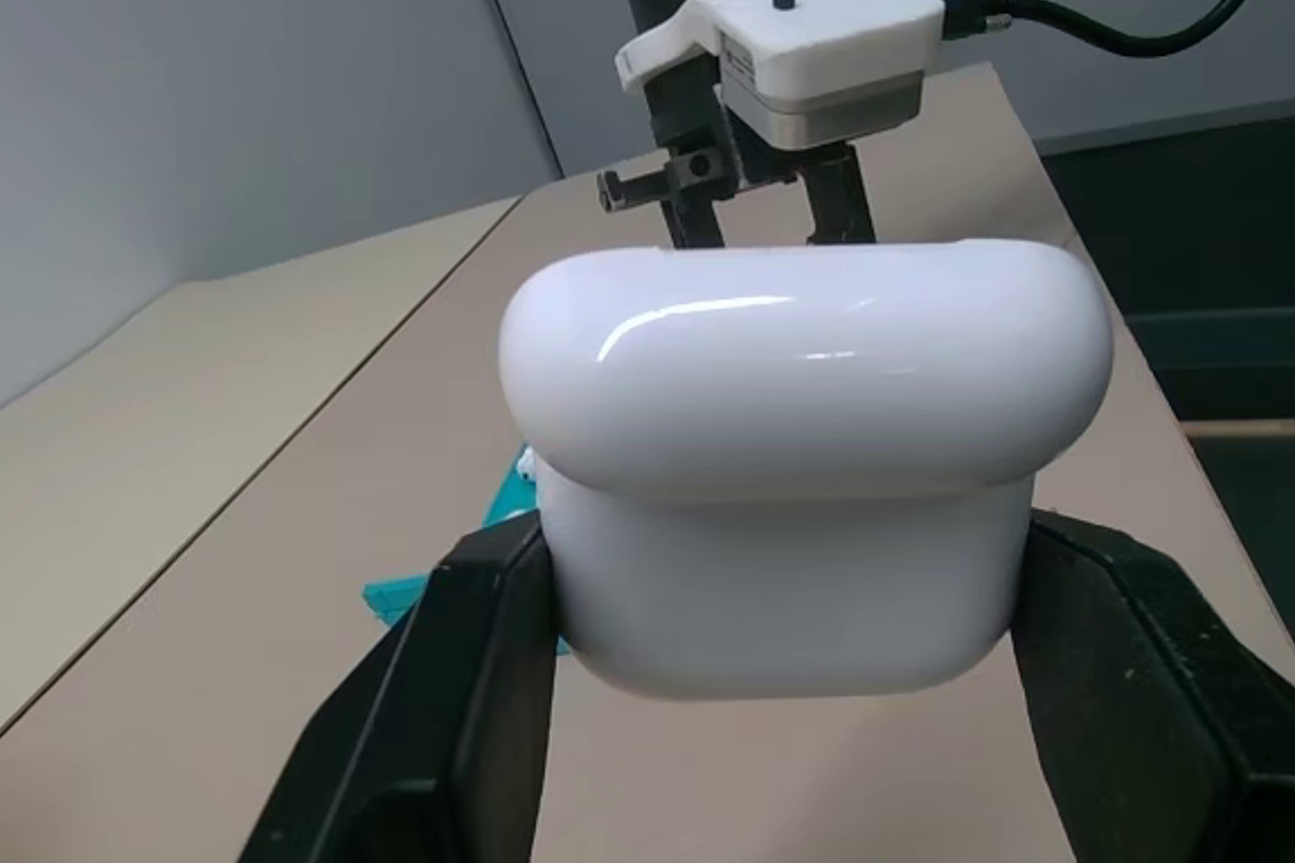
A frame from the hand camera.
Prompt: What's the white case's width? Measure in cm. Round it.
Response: 5

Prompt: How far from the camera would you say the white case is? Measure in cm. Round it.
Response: 7

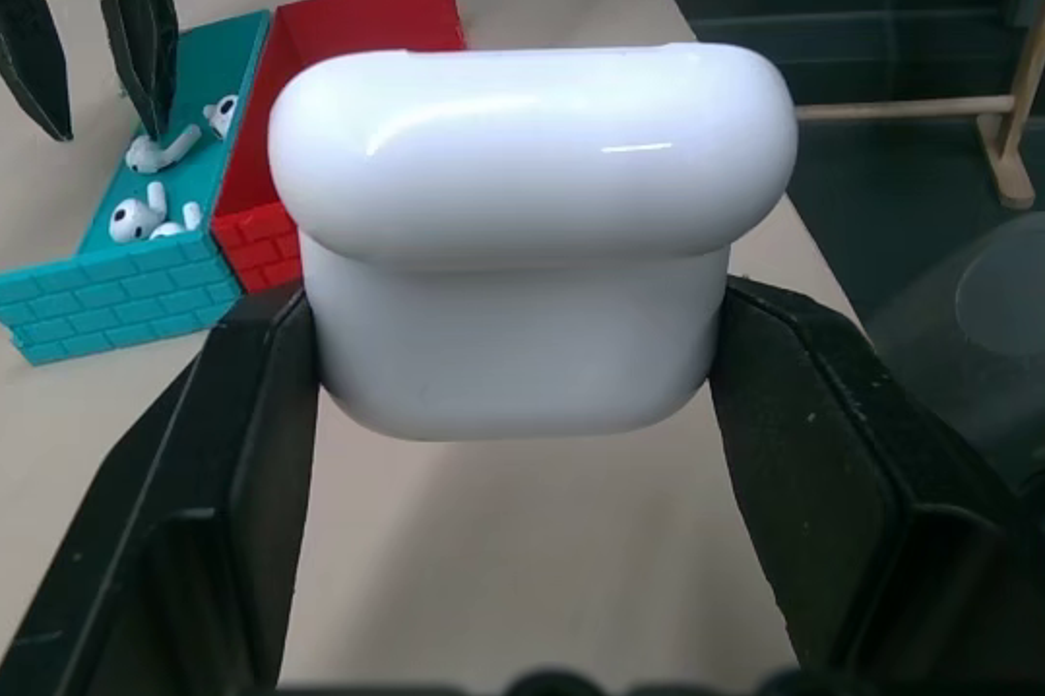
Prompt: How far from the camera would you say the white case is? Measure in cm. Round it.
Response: 7

